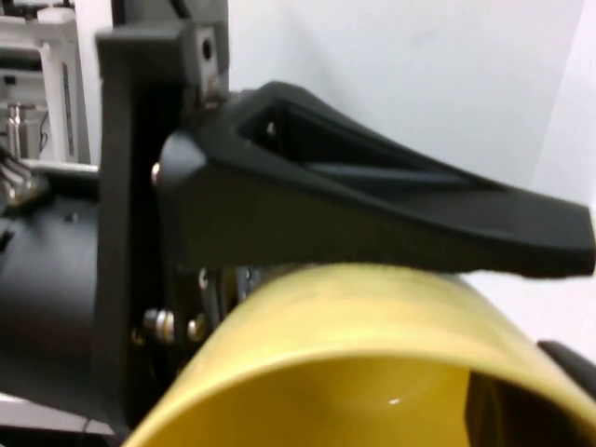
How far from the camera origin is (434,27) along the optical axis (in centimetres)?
61.5

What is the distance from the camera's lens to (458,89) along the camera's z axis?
645 millimetres

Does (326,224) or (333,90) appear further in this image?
(333,90)

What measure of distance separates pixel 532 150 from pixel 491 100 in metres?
0.083

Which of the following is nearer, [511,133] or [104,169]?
[104,169]

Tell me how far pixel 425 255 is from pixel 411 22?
56.6cm

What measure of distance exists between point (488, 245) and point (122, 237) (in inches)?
2.83

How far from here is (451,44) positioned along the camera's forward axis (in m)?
0.622

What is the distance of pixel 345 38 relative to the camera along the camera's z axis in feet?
2.056

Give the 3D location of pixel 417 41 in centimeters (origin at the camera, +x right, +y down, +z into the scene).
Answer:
(14.0, -20.8, 62.3)

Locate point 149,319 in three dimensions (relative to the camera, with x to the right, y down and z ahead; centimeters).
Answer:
(-3.1, 2.0, 12.3)

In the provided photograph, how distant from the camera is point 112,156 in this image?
11.2 cm

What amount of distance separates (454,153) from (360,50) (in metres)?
0.169

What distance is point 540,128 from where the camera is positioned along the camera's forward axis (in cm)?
66.1

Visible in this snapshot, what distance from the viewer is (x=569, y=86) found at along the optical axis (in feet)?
2.053

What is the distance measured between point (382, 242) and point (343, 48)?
1.854 feet

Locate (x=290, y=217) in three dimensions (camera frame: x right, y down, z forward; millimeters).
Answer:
(0, -3, 109)

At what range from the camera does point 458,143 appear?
0.676 meters

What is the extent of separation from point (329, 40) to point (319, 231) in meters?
0.563

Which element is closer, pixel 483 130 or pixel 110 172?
pixel 110 172

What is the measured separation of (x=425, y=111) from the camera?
0.660 meters
